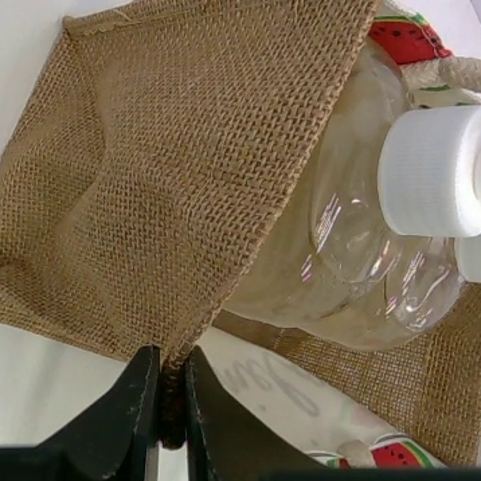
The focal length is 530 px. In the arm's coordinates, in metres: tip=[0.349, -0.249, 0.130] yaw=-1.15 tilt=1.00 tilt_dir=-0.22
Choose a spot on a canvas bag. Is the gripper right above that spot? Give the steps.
Canvas bag: pixel (186, 157)
Where the gripper would land: (98, 340)
Gap right in the picture ≈ 0.003 m
Gap up in the picture ≈ 0.057 m
Picture right, in the arm's axes = (cos(yaw), sin(yaw)) = (cos(-1.15), sin(-1.15)) = (0.408, -0.913)
Picture up, in the arm's axes = (-sin(yaw), cos(yaw)) = (0.913, 0.408)
Move = gap right · picture right + gap up · picture up = 0.003 · (0.408, -0.913) + 0.057 · (0.913, 0.408) = (0.053, 0.021) m
Goal = tip + move = (0.349, -0.249) + (0.053, 0.021) = (0.402, -0.228) m
Length of the move = √(0.053² + 0.021²) = 0.057 m
Lined up (within 0.02 m)? 0.057 ≥ 0.02, so no
